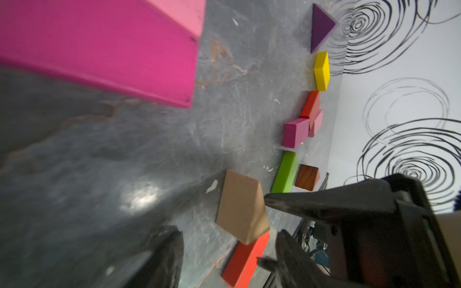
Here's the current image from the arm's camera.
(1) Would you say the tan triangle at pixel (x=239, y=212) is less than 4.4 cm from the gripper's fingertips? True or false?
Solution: True
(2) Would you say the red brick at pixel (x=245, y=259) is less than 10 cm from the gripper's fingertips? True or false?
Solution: True
